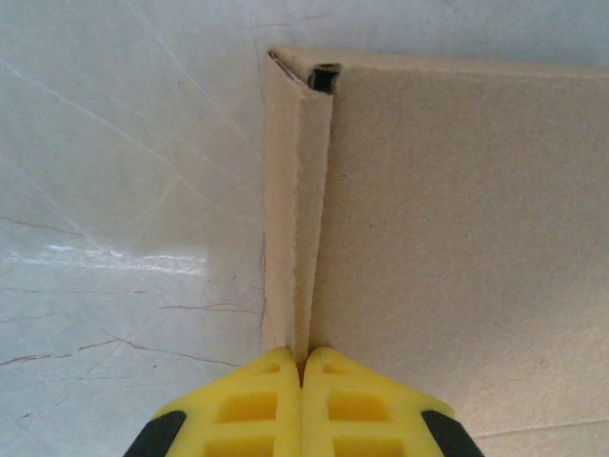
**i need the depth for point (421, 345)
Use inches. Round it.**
4 inches

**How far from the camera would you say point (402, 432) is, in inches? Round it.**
2 inches

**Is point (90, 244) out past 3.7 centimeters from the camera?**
yes

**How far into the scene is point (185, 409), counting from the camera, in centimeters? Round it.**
6 centimeters

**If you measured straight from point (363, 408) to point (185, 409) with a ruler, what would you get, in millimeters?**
33 millimeters

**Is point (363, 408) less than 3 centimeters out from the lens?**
no

